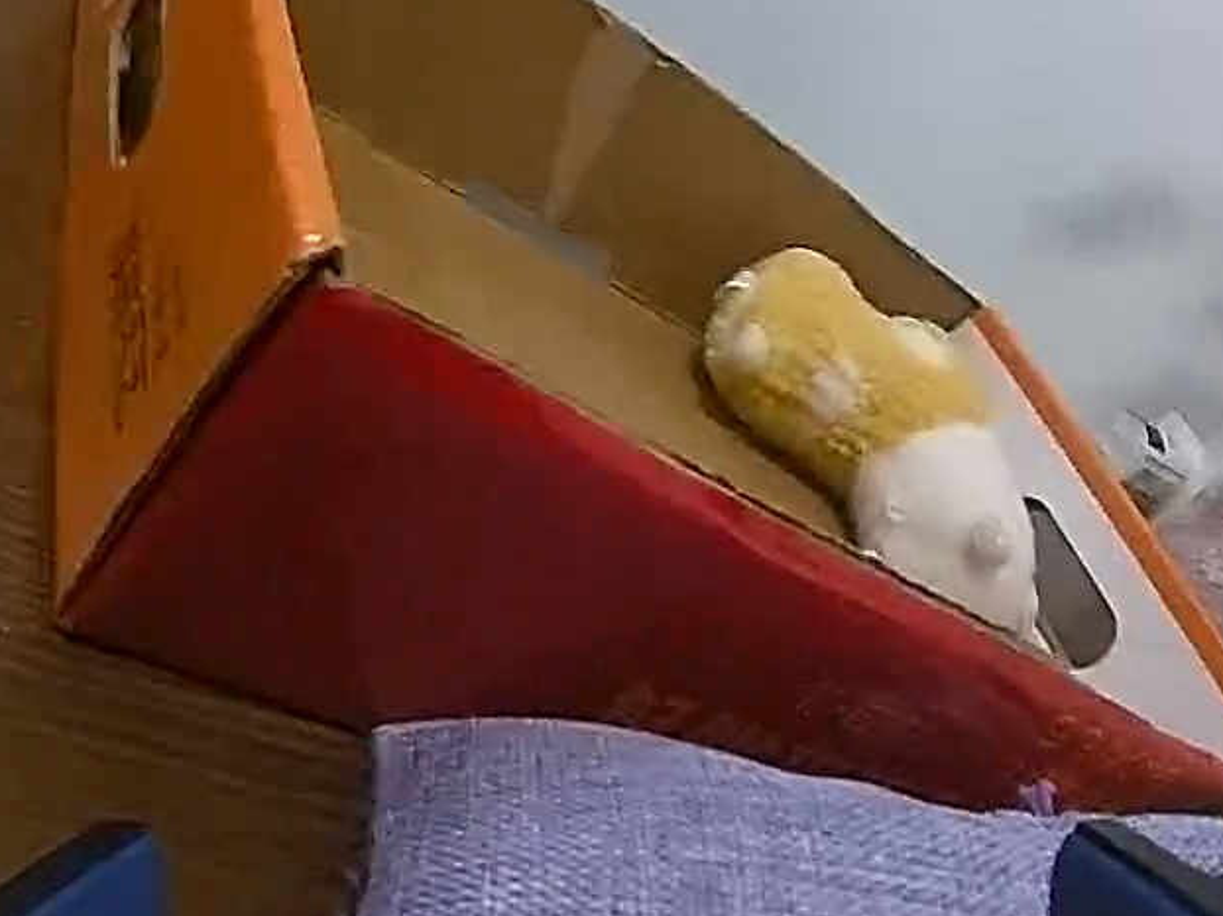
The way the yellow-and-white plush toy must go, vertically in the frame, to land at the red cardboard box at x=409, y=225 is up.
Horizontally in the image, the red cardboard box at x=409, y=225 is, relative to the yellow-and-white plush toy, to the left.
